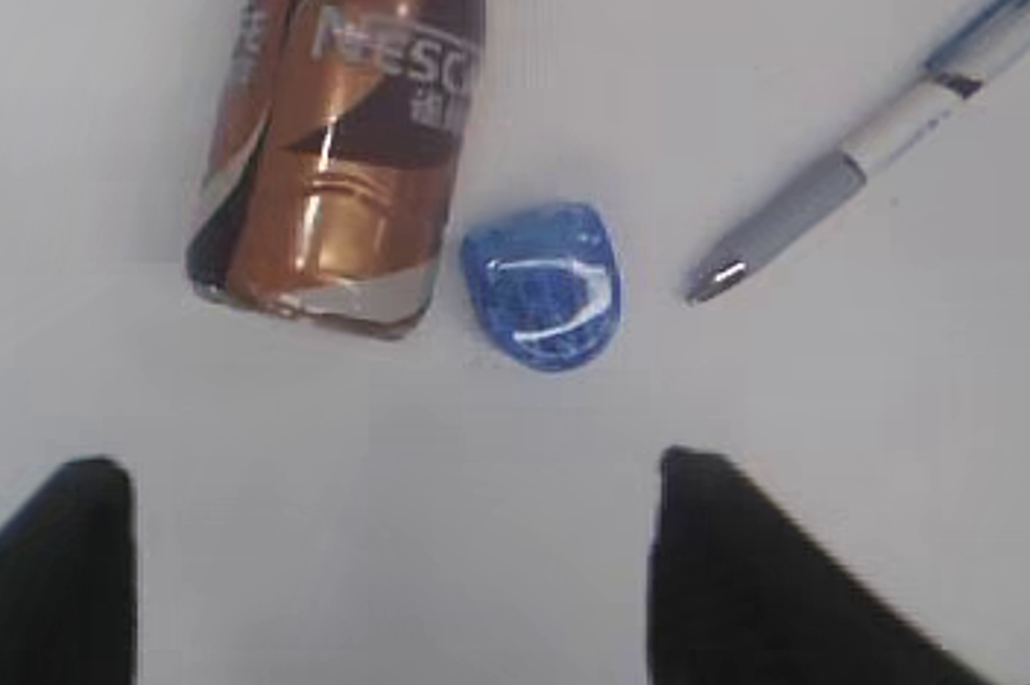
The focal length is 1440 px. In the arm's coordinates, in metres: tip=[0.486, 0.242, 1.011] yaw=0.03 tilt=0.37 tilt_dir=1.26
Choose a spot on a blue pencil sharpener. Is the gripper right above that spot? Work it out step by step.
Blue pencil sharpener: at (545, 285)
Going straight down, the gripper lands at: (273, 312)
Error right in the image ≈ 0.070 m
Error up in the image ≈ 0.002 m
Image right, in the arm's axes = (cos(yaw), sin(yaw)) = (cos(0.03), sin(0.03)) = (1.000, 0.030)
Image up, in the arm's axes = (-sin(yaw), cos(yaw)) = (-0.030, 1.000)
Move = error right × image right + error up × image up = 0.070 × (1.000, 0.030) + 0.002 × (-0.030, 1.000) = (0.070, 0.004) m
Target = tip + move = (0.486, 0.242) + (0.070, 0.004) = (0.556, 0.246) m
Length of the move = √(0.070² + 0.004²) = 0.070 m
Lined up (within 0.02 m)? 0.070 ≥ 0.02, so no
